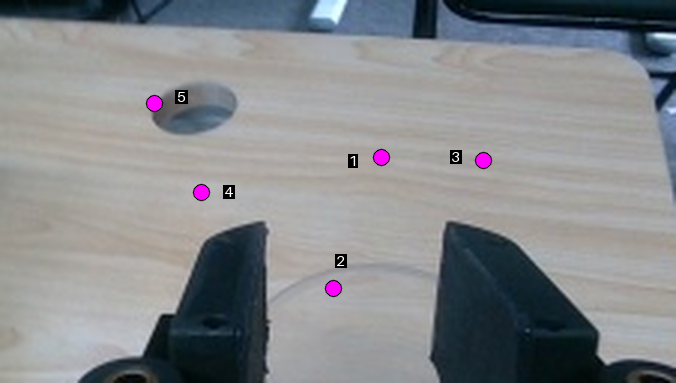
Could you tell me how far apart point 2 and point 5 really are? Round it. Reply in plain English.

I get 25 centimetres.

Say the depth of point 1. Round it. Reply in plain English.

About 34 centimetres.

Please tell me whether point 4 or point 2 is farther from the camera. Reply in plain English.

That's point 4.

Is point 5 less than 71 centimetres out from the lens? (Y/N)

Y

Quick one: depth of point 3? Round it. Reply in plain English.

Close to 34 centimetres.

